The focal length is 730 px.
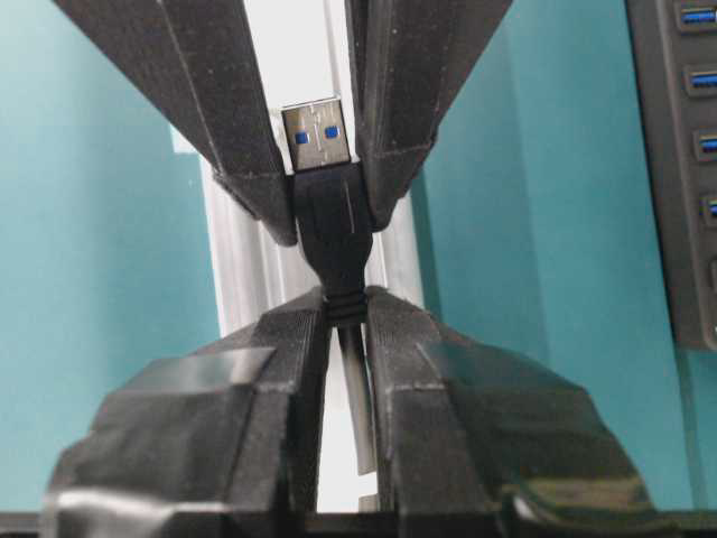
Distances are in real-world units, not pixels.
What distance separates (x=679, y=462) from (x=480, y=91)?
14.1cm

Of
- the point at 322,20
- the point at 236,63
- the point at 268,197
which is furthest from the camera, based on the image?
the point at 322,20

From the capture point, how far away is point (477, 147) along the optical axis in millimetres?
243

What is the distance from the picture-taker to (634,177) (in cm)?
24.6

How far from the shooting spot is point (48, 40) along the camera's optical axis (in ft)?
0.770

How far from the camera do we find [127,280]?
23.5 centimetres

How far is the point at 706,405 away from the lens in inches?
9.63

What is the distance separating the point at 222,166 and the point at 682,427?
0.651 feet

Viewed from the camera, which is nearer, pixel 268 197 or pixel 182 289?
pixel 268 197

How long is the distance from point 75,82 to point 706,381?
231 millimetres

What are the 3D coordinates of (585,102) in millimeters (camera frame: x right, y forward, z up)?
(78, 246, 60)

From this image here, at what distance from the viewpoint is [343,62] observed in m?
0.225

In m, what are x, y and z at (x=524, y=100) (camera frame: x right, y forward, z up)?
(0.057, 0.244, 0.060)

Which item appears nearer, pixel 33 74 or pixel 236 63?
pixel 236 63

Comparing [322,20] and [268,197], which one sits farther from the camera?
[322,20]

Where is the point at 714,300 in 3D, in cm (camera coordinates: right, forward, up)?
(11.3, 22.9, -0.7)

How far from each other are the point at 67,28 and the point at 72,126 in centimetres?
3.2

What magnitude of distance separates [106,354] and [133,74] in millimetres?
161

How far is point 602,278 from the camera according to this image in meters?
0.244

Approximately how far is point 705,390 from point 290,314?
0.582 ft

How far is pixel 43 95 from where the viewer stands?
234 mm

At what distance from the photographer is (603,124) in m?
0.246

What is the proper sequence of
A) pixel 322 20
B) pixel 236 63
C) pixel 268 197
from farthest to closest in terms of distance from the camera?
pixel 322 20 > pixel 268 197 > pixel 236 63
